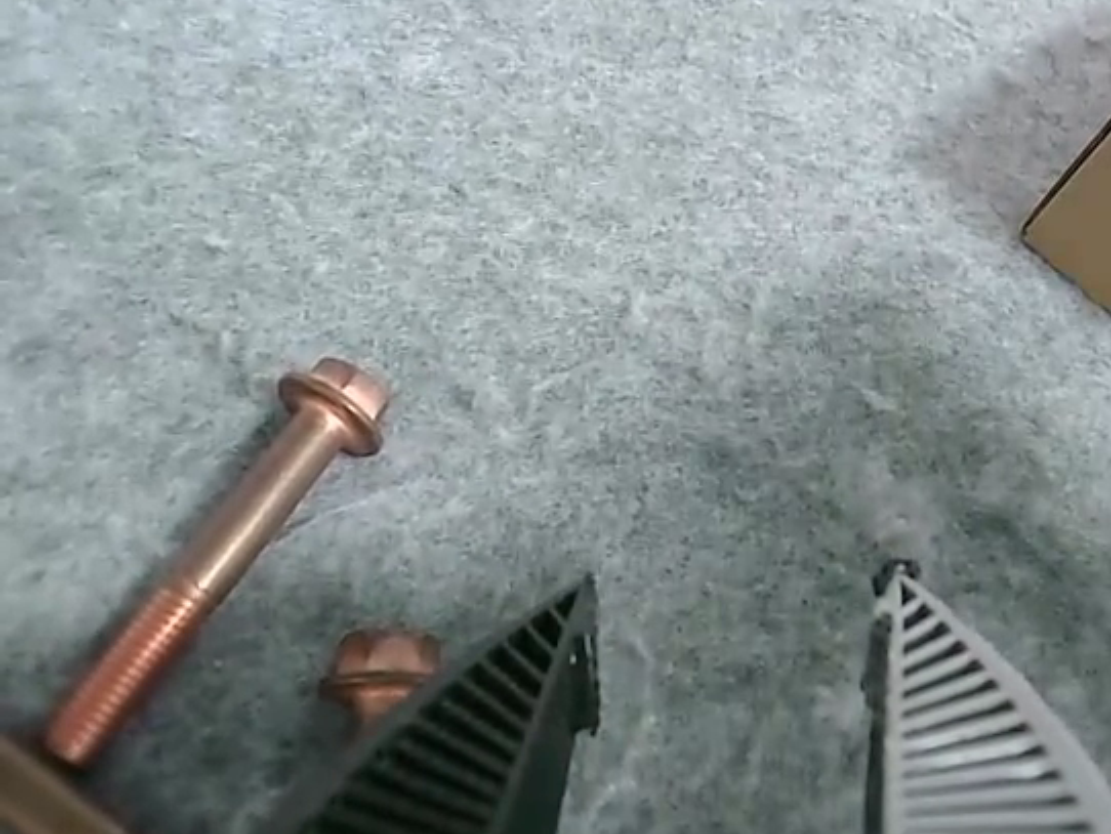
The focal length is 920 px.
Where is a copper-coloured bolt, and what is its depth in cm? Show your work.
Location: (380, 664)
Edge pixels: (342, 701), (412, 632)
Span in the image = √((412 - 342)² + (701 - 632)²) = 98 px
Physical span ≈ 1.5 cm
Depth = focal length × physical span / span in the image = 920 × 1.5 / 98 = 14.1 cm
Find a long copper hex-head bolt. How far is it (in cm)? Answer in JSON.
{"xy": [335, 402], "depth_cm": 16.2}
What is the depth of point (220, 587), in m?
0.15
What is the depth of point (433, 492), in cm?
17.4
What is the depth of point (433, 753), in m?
0.10
